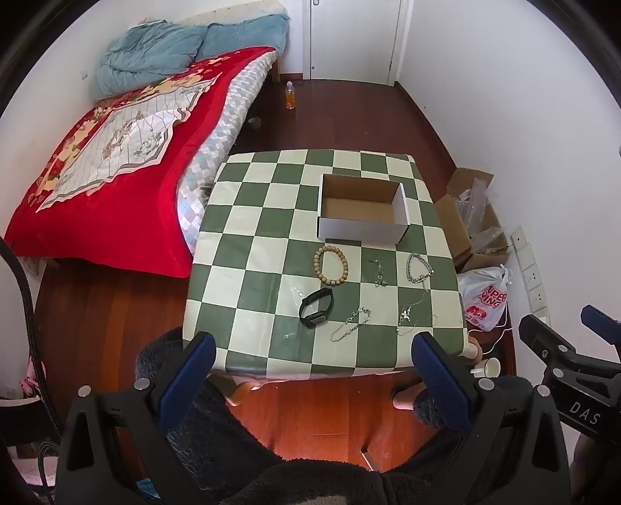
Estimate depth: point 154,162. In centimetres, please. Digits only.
53.8
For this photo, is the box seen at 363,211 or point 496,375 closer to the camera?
box seen at 363,211
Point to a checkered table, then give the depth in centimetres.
248,241, 49.7 cm
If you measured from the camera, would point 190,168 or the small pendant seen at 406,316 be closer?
small pendant seen at 406,316
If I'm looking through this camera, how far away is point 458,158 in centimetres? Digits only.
115.6
